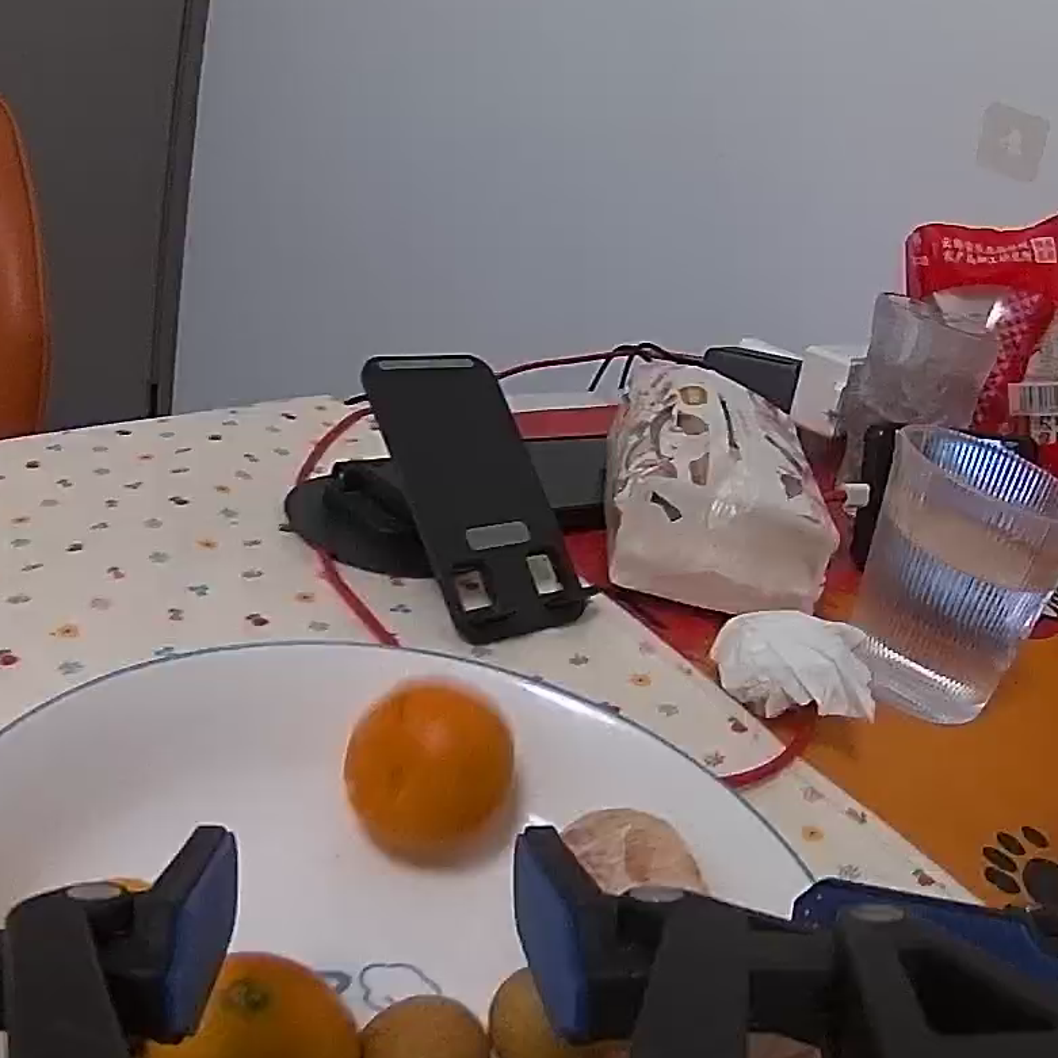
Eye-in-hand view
Operator: What's the orange at pixel (431, 747)'s width?
Robot: 4.3 cm
Operator: Measure the orange at pixel (431, 747) to the white plate at pixel (100, 778), straight line.
Robot: 8.0 cm
